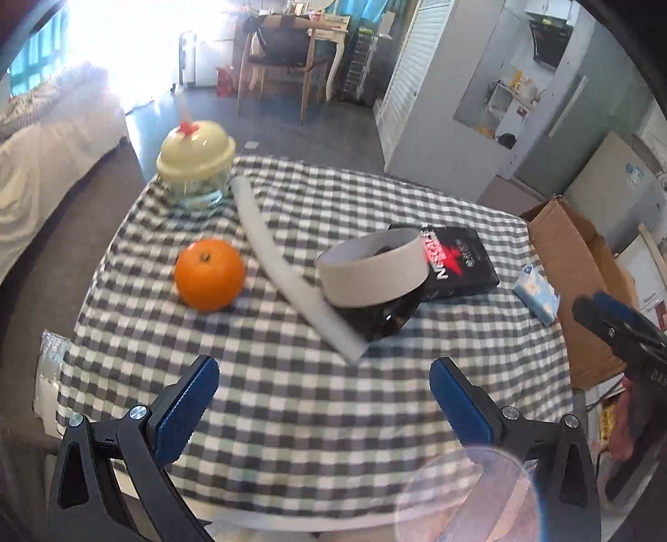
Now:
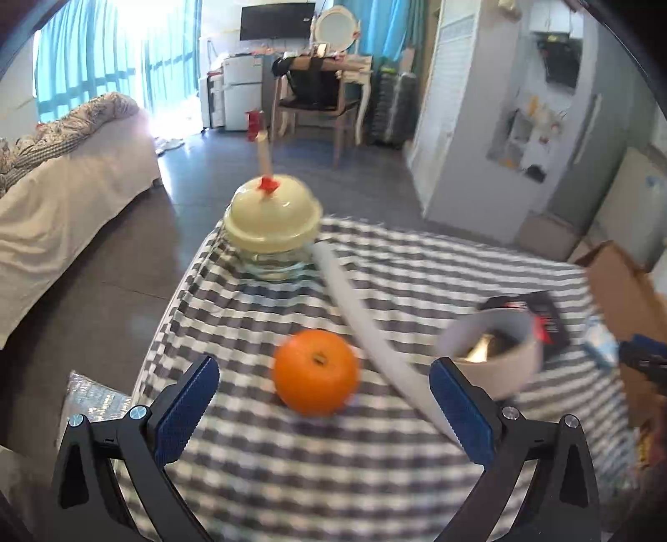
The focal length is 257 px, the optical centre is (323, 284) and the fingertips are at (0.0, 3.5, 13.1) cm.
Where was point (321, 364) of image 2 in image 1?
[205, 261]
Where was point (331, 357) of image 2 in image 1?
[214, 255]
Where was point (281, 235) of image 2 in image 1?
[196, 167]
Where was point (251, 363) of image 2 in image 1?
[168, 272]
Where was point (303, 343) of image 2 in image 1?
[196, 247]
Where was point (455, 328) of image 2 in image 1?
[348, 244]
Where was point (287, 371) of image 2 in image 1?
[181, 270]
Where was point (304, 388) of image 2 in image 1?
[191, 283]
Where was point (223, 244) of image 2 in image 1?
[159, 182]
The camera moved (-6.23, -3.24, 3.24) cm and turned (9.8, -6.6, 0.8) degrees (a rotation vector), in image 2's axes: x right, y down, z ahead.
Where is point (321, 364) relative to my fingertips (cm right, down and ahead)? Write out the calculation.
In image 1: (205, 261)
Lens distortion: too large to triangulate
Depth by eye: about 14.3 cm
Right of the camera = (x - centre x) * depth / focal length = (321 - 323) * 14.3 / 257 = -0.1 cm
Down from the camera = (y - centre y) * depth / focal length = (364 - 284) * 14.3 / 257 = 4.5 cm
Offset = (right, down, depth) - fingertips = (-0.1, 4.5, 14.3) - (0.0, 3.5, 13.1) = (-0.1, 1.0, 1.2) cm
Between the fingers? maybe
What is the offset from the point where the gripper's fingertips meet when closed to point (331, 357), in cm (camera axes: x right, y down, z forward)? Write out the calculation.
In image 1: (214, 255)
Lens distortion: too large to triangulate
Depth by eye: about 14.7 cm
Right of the camera = (x - centre x) * depth / focal length = (331 - 323) * 14.7 / 257 = 0.5 cm
Down from the camera = (y - centre y) * depth / focal length = (357 - 284) * 14.7 / 257 = 4.2 cm
Offset = (right, down, depth) - fingertips = (0.5, 4.2, 14.7) - (0.0, 3.5, 13.1) = (0.5, 0.7, 1.6) cm
Between the fingers? maybe
